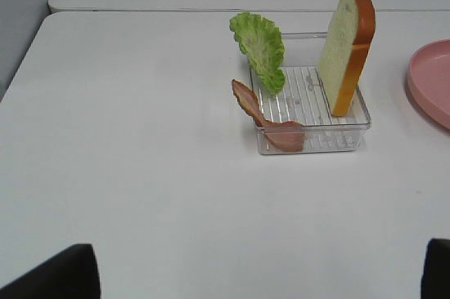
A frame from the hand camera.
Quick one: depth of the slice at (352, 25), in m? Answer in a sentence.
In camera coordinates, the slice at (352, 25) has a depth of 0.458 metres.
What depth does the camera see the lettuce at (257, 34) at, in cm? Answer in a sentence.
From the viewpoint of this photo, the lettuce at (257, 34) is 55.1 centimetres away.
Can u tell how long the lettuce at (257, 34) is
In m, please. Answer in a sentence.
Measured end to end, the lettuce at (257, 34) is approximately 0.102 metres.
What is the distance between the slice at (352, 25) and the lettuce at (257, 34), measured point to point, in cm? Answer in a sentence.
The distance separating the slice at (352, 25) and the lettuce at (257, 34) is roughly 14.3 centimetres.
